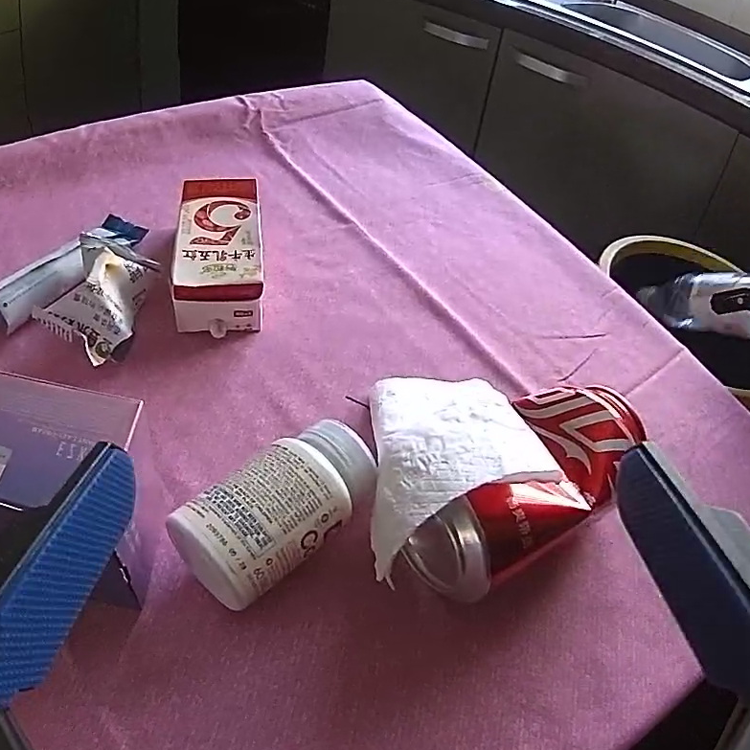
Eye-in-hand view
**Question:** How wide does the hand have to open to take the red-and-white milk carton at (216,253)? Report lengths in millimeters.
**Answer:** about 52 millimeters

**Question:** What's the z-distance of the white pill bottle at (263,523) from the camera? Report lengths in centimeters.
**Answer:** about 20.0 centimeters

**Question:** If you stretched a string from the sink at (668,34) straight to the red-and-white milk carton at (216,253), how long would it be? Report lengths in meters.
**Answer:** about 1.089 meters

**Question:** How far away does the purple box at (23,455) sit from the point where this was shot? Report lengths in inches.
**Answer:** about 6.5 inches

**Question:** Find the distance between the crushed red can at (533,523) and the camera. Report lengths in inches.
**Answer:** about 7.8 inches

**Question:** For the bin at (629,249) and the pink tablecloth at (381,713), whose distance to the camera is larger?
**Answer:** the bin

